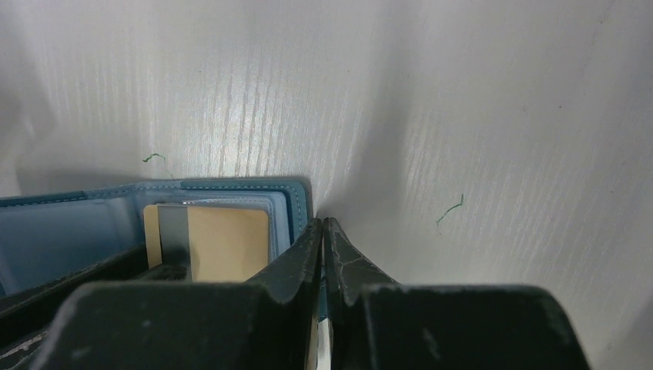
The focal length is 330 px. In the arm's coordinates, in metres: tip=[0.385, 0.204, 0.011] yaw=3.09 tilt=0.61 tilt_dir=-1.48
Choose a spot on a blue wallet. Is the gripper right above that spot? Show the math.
Blue wallet: pixel (66, 229)
Spot straight below the gripper: (322, 220)
Error right in the image ≈ -0.117 m
Error up in the image ≈ -0.004 m
Image right, in the arm's axes = (cos(yaw), sin(yaw)) = (cos(3.09), sin(3.09)) = (-0.999, 0.052)
Image up, in the arm's axes = (-sin(yaw), cos(yaw)) = (-0.052, -0.999)
Move = error right × image right + error up × image up = -0.117 × (-0.999, 0.052) + (-0.004) × (-0.052, -0.999) = (0.117, -0.002) m
New position = tip + move = (0.385, 0.204) + (0.117, -0.002) = (0.502, 0.202) m
Length of the move = √(0.117² + (-0.002)²) = 0.117 m
Lined up (within 0.02 m)? 0.117 ≥ 0.02, so no
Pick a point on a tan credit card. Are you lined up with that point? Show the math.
Tan credit card: pixel (225, 233)
Spot straight below the gripper: (322, 220)
Error right in the image ≈ -0.041 m
Error up in the image ≈ -0.003 m
Image right, in the arm's axes = (cos(yaw), sin(yaw)) = (cos(3.09), sin(3.09)) = (-0.999, 0.052)
Image up, in the arm's axes = (-sin(yaw), cos(yaw)) = (-0.052, -0.999)
Move = error right × image right + error up × image up = -0.041 × (-0.999, 0.052) + (-0.003) × (-0.052, -0.999) = (0.041, 0.001) m
New position = tip + move = (0.385, 0.204) + (0.041, 0.001) = (0.426, 0.205) m
Length of the move = √(0.041² + 0.001²) = 0.041 m
Lined up (within 0.02 m)? 0.041 ≥ 0.02, so no
